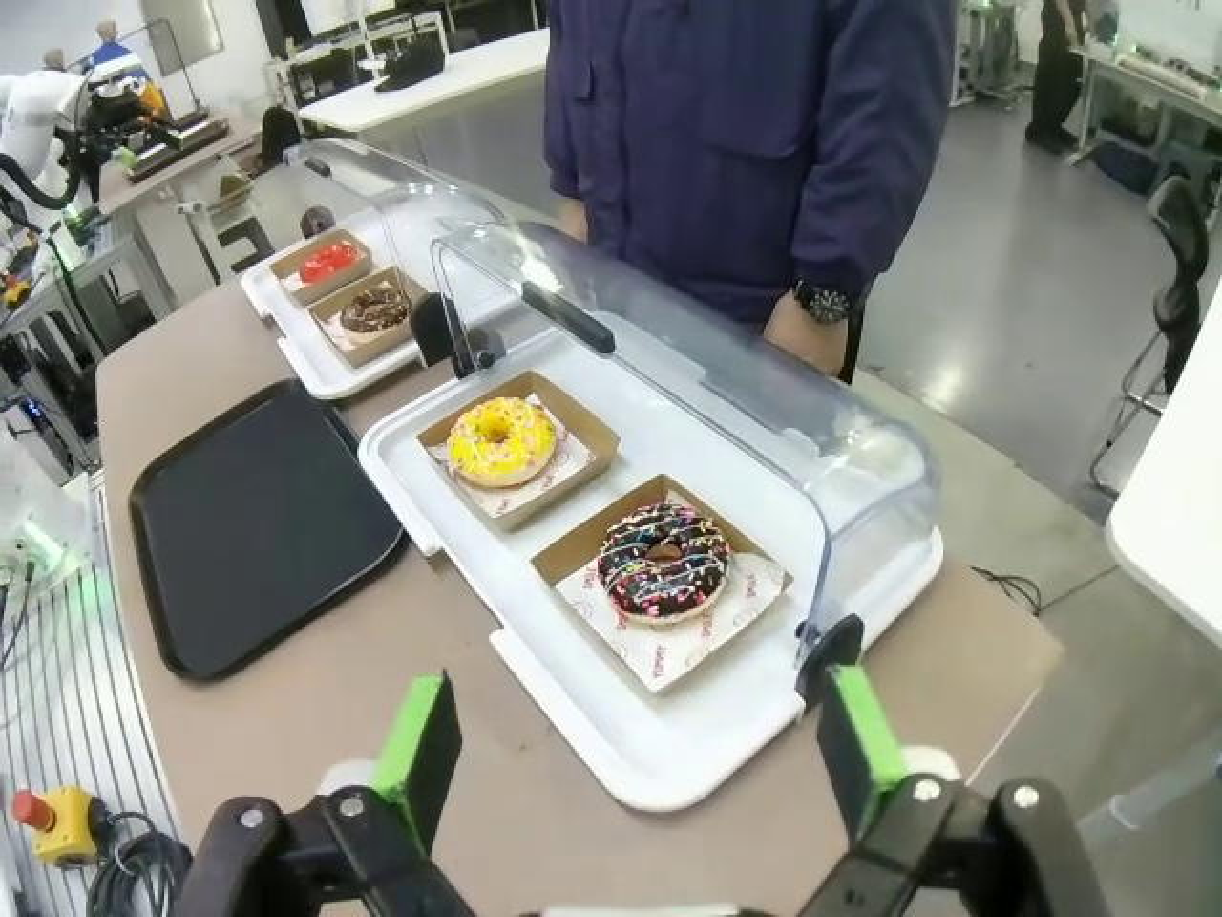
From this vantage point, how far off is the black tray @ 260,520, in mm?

611

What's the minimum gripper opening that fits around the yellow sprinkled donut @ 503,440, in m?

0.092

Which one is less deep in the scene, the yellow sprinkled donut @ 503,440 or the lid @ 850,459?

lid

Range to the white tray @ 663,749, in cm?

39.6

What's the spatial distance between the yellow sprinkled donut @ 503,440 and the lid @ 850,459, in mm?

329

